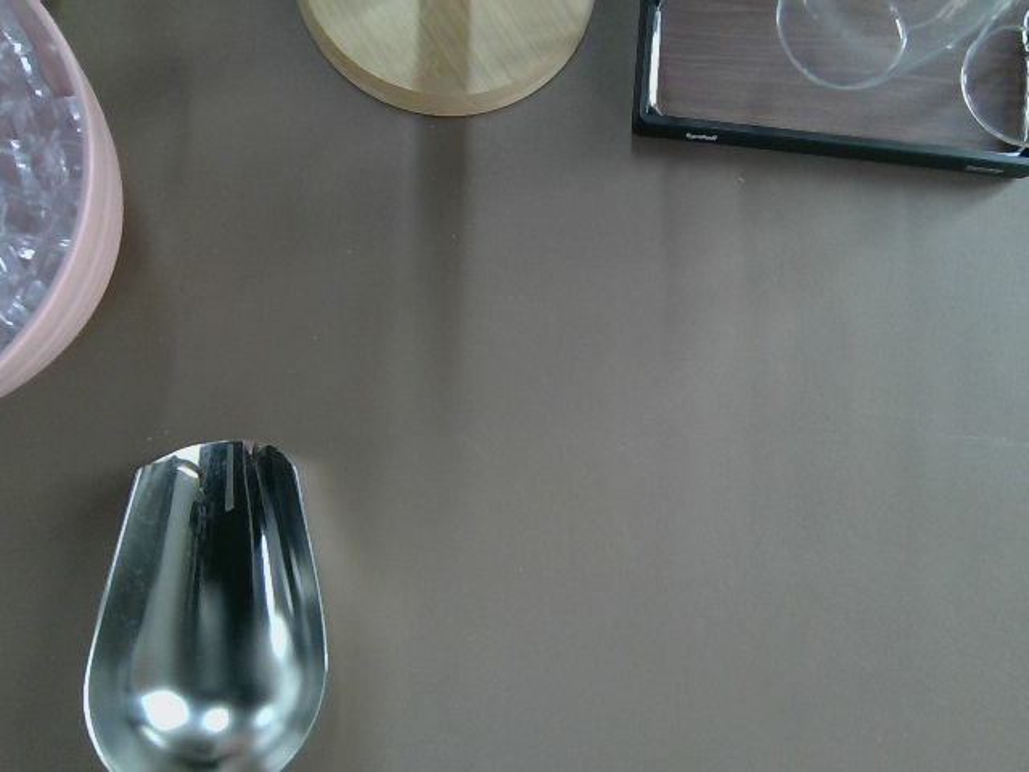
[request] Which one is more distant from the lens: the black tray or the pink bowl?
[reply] black tray
